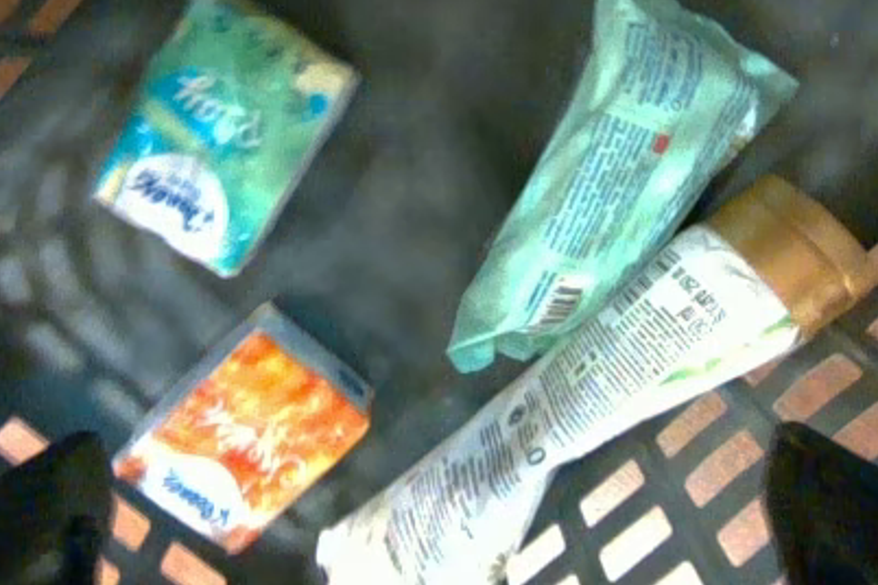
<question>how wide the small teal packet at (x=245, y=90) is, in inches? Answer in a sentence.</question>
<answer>The width of the small teal packet at (x=245, y=90) is 2 in.</answer>
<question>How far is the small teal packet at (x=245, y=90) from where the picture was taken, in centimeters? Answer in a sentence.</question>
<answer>The small teal packet at (x=245, y=90) is at a depth of 20 cm.</answer>
